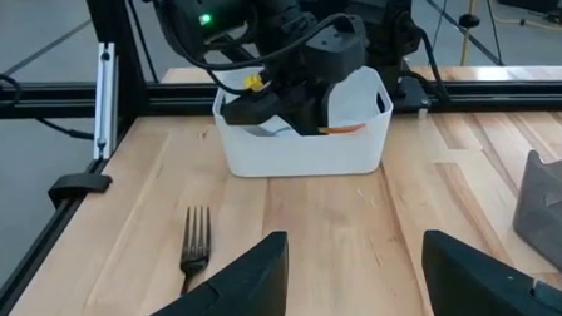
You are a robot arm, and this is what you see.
- How far is pixel 87,232 to pixel 501,188?
A. 438 mm
B. 231 mm
C. 64 mm
D. 121 mm
- A.
- How far does the camera sit from pixel 23,52?
A. 15288 mm
B. 6976 mm
C. 1453 mm
D. 3183 mm
- D.
- the camera and pixel 143,245 less than 200 mm apart?
A. No
B. Yes
- A.
- How far off is pixel 124,35 from whoever took this picture?
A. 79 mm
B. 151 mm
C. 544 mm
D. 287 mm
- C.
- please estimate depth for pixel 261,296
A. 35 mm
B. 73 mm
C. 152 mm
- B.
- Taking pixel 87,232 as the closer one, how much farther is pixel 356,97?
A. 175 mm
B. 108 mm
- B.
- Is the gap between the camera and pixel 501,188 smaller than 760 mm?
A. No
B. Yes
- B.
